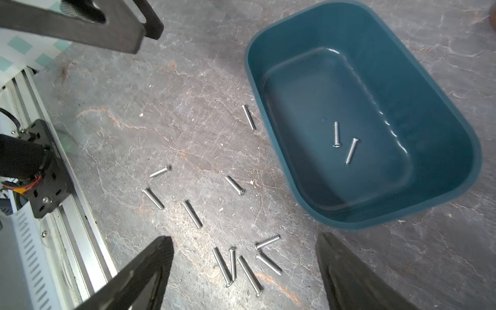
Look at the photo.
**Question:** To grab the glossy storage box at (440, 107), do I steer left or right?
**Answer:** The answer is right.

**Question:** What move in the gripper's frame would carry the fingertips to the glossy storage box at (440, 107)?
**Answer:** You'd move 18.9 cm to the right, 4.7 cm up and 10.7 cm forward.

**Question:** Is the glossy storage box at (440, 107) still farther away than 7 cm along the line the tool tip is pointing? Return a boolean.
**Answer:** True

